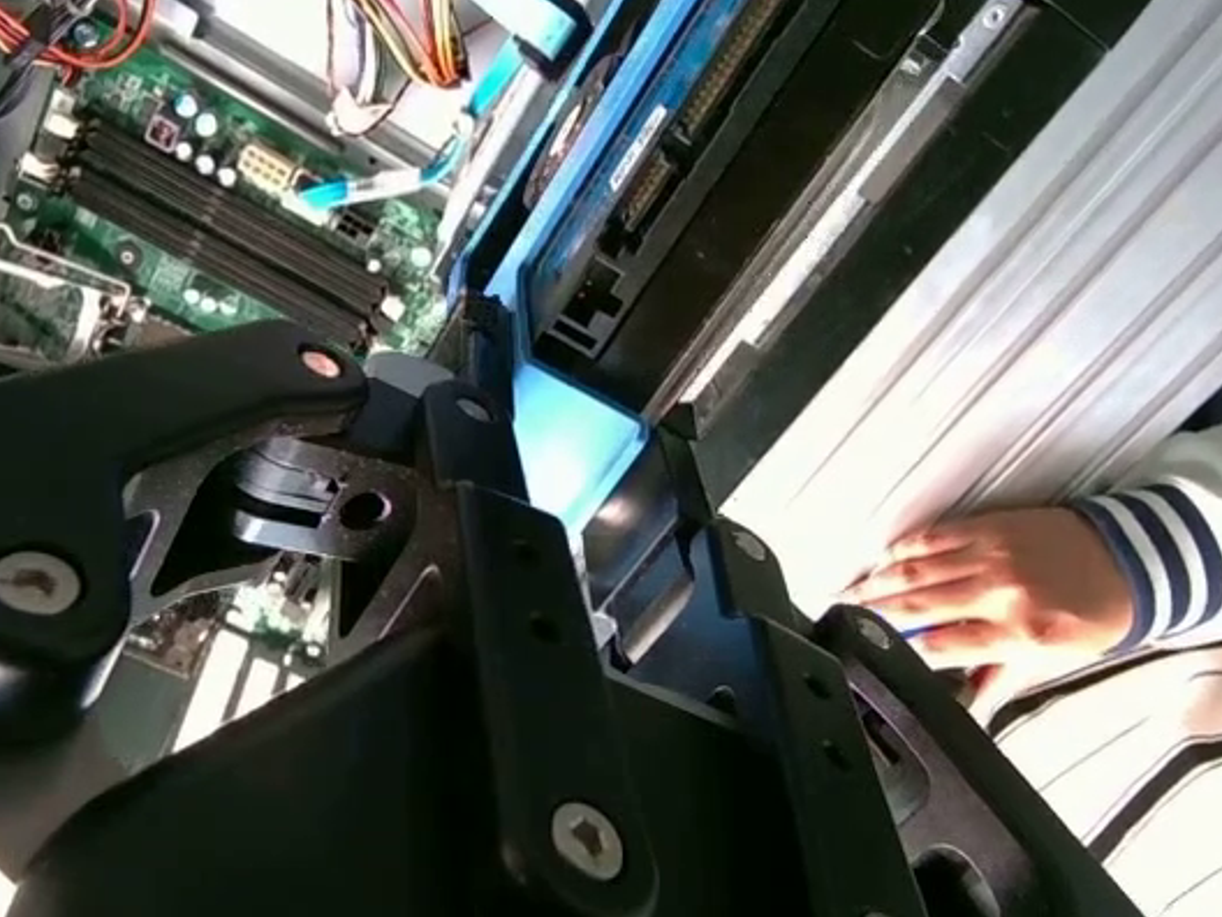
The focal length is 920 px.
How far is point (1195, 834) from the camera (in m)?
0.56
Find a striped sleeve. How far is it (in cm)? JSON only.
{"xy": [1176, 524], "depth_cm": 43.9}
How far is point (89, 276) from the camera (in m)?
0.38
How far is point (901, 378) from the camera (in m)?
0.43
